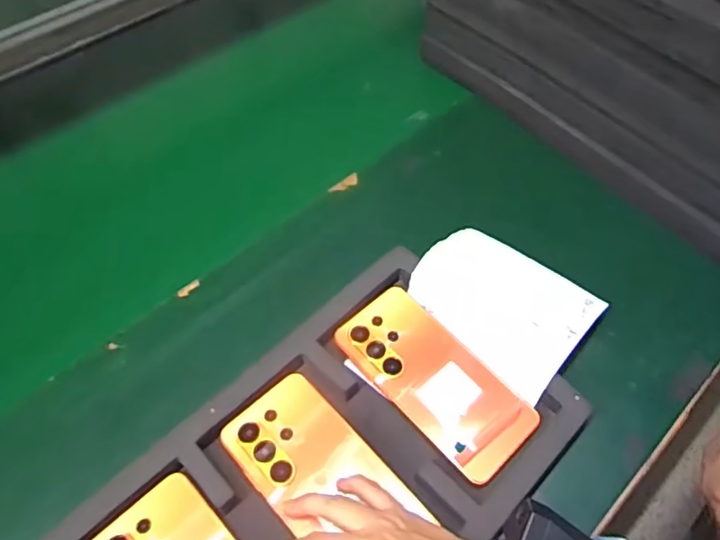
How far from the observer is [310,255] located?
563 millimetres

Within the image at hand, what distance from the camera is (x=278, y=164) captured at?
116.3 cm

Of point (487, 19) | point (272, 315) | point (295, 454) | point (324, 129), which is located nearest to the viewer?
point (295, 454)

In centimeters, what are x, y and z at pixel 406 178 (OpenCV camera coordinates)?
(4.9, -9.5, 58.5)

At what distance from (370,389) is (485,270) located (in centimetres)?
14.2

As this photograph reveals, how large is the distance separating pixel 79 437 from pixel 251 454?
13.4cm

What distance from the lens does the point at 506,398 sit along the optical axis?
448mm

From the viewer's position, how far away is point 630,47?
1.614 feet

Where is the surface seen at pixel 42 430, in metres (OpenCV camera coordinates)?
(-0.242, 0.123, 0.467)

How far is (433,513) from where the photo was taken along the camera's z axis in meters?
0.404

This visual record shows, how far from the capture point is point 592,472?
43.5 cm

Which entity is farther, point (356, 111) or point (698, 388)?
point (356, 111)

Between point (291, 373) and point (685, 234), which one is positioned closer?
point (291, 373)

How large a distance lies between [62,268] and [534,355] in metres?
0.793

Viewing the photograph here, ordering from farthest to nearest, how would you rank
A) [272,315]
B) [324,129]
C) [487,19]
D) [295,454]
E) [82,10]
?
1. [324,129]
2. [82,10]
3. [487,19]
4. [272,315]
5. [295,454]

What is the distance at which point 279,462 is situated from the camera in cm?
43.2

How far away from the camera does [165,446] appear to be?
42.9cm

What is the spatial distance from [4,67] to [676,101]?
801mm

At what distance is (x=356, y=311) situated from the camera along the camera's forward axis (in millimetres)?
493

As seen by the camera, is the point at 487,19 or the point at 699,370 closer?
the point at 699,370

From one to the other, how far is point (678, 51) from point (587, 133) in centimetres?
13.7

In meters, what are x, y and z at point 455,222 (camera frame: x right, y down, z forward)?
(0.096, -0.048, 0.562)

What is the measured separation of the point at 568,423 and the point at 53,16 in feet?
2.767
